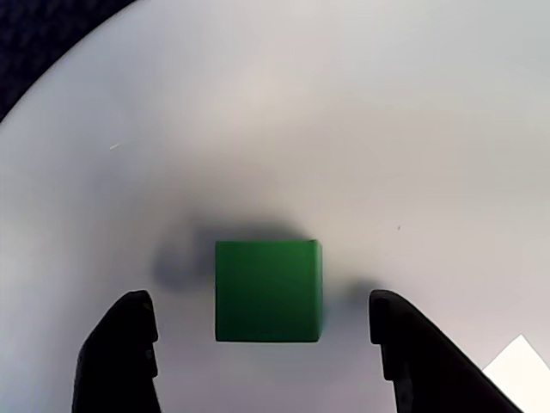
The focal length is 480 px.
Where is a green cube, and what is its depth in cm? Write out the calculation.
Pixel: (267, 290)
Edge pixels: (268, 240), (268, 342)
Span in the image = 342 − 240 = 102 px
Actual span ≈ 2.0 cm
Distance from the camera = focal length × actual span / span in the image = 480 × 2.0 / 102 = 9.4 cm
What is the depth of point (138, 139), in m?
0.114
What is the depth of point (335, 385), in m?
0.104
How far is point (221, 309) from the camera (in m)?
0.089
